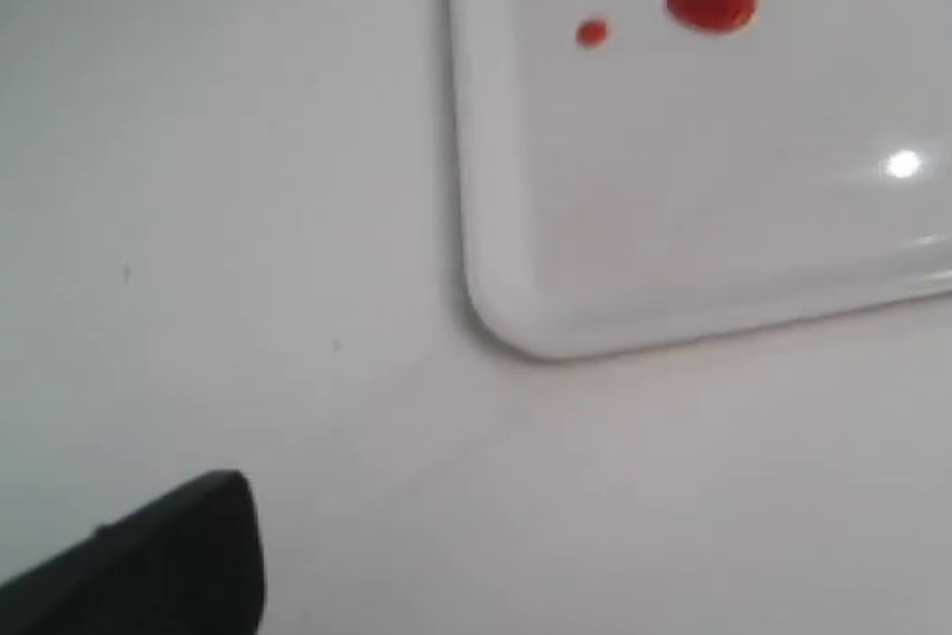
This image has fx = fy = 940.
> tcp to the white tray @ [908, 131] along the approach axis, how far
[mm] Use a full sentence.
In the pointing direction, the distance still to close between the jaws and the white tray @ [908, 131] is 183 millimetres.
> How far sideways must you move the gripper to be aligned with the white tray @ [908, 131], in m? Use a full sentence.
The sideways correction needed to align the end effector with the white tray @ [908, 131] is 0.091 metres right.
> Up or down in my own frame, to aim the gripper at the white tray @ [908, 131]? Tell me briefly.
It's up.
